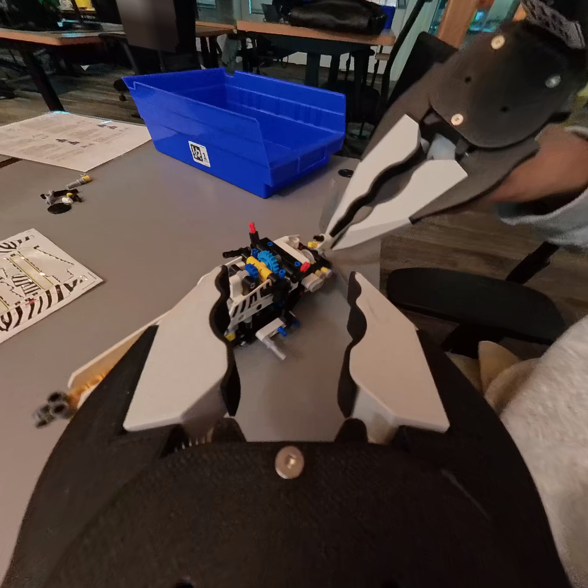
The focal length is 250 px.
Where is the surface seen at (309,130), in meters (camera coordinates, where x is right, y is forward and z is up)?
(0.029, 0.454, 0.302)

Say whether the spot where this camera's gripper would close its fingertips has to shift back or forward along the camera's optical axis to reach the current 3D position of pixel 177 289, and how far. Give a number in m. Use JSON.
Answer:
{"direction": "forward", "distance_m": 0.091}

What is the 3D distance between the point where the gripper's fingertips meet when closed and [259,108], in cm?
49.7

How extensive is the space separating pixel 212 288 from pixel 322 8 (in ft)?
5.239

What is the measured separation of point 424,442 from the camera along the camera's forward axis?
0.057 metres

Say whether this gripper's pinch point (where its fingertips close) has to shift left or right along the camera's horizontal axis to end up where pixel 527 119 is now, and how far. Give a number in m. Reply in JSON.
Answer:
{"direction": "right", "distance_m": 0.129}

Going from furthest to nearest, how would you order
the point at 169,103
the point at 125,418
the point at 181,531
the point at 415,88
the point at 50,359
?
the point at 169,103 > the point at 50,359 > the point at 415,88 > the point at 125,418 > the point at 181,531

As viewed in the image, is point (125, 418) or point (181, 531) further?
point (125, 418)

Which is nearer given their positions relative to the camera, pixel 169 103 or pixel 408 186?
pixel 408 186

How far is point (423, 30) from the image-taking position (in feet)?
12.475

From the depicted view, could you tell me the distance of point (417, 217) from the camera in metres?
0.169

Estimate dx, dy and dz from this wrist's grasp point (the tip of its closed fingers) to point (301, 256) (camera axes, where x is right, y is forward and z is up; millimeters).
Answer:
(6, 46, 15)

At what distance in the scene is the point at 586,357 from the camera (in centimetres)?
16.7

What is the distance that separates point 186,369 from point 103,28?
299.8 centimetres

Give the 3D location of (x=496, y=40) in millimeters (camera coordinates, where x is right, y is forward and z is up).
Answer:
(117, 143, 146)

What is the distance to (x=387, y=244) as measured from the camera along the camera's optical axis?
148.8cm

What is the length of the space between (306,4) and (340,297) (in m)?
1.555

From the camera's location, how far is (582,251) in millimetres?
229

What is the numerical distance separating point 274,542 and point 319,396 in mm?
150

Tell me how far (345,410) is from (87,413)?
72 millimetres

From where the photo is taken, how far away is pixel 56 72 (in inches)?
146.64

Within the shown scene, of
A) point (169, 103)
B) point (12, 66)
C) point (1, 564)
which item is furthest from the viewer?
point (12, 66)

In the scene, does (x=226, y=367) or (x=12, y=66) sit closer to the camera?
(x=226, y=367)

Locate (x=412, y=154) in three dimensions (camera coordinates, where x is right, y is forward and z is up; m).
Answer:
(0.082, 0.171, 0.097)

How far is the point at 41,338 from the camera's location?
200 millimetres

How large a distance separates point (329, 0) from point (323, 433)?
1669mm

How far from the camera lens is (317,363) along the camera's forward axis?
0.201 m
